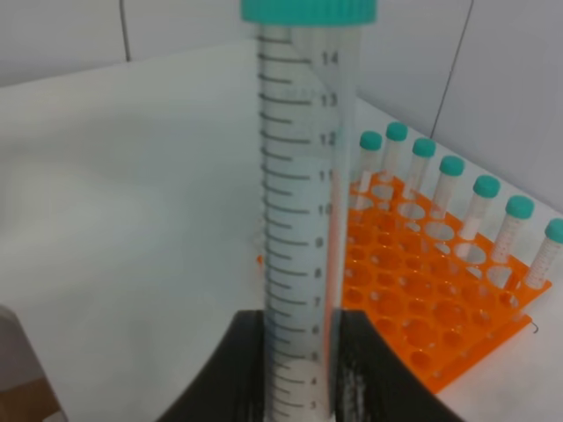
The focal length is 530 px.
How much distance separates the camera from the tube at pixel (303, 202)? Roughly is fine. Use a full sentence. Seen from the camera, the tube at pixel (303, 202) lies at a depth of 9 cm.
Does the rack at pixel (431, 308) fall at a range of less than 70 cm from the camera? yes
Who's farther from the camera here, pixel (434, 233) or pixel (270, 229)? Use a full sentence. Measured from the camera, the farther of pixel (434, 233) and pixel (270, 229) is pixel (434, 233).
